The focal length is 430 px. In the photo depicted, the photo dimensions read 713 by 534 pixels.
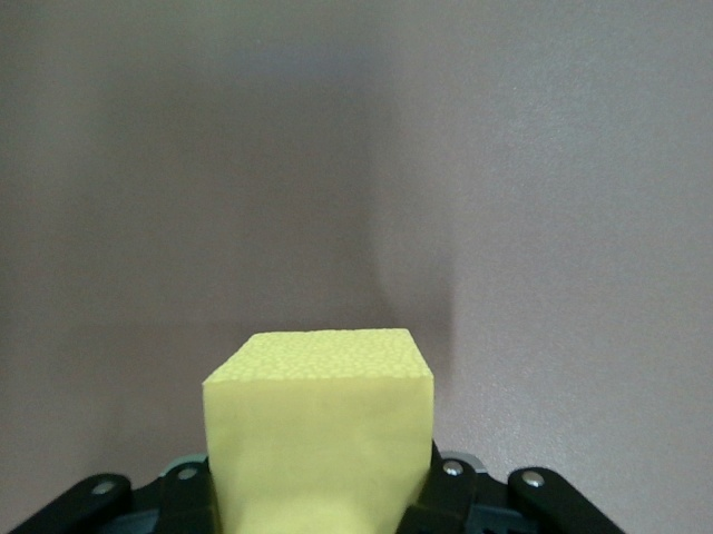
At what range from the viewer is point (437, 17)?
189mm

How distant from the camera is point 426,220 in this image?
18.5 centimetres

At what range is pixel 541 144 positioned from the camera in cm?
18.2

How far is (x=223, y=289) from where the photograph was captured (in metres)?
0.19

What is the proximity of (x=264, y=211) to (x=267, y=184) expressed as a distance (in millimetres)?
13

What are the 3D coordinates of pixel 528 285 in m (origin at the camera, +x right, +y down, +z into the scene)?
(0.071, 0.007, 0.180)

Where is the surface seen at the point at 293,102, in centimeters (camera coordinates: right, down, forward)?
(-3.0, -7.5, 19.4)

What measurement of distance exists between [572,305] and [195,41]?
20.6 centimetres

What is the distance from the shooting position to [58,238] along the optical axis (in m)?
0.20

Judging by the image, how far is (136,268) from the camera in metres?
0.20

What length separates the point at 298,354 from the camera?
12.7 cm

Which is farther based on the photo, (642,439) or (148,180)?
(148,180)

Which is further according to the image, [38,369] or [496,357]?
[38,369]

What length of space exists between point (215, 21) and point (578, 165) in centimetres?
17.6

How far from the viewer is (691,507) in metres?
0.17

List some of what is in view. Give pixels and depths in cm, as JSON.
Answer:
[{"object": "yellow cube", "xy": [321, 427], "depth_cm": 10.5}]

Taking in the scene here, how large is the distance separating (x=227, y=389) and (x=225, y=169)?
4.77 inches

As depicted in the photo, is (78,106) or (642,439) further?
(78,106)
